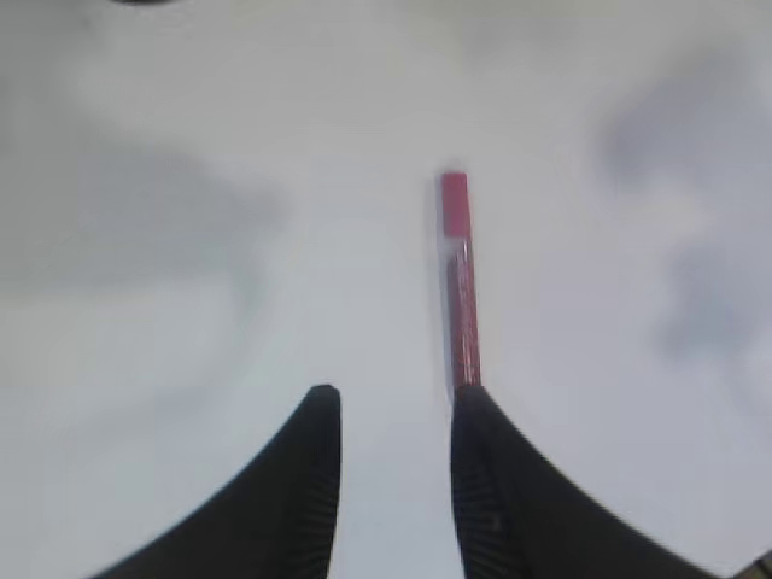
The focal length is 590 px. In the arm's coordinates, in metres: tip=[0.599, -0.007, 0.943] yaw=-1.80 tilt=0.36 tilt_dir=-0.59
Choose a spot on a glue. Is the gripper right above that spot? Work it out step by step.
Glue: at (460, 284)
Where the gripper would land: (346, 320)
Offset right in the picture ≈ 0.056 m
Offset up in the picture ≈ 0.019 m
Picture right, in the arm's axes = (cos(yaw), sin(yaw)) = (cos(-1.80), sin(-1.80)) = (-0.227, -0.974)
Picture up, in the arm's axes = (-sin(yaw), cos(yaw)) = (0.974, -0.227)
Move = offset right · picture right + offset up · picture up = 0.056 · (-0.227, -0.974) + 0.019 · (0.974, -0.227) = (0.006, -0.059) m
Target = tip + move = (0.599, -0.007) + (0.006, -0.059) = (0.605, -0.066) m
Distance to move = √(0.006² + (-0.059)²) = 0.059 m
Lined up (within 0.02 m)? 0.059 ≥ 0.02, so no
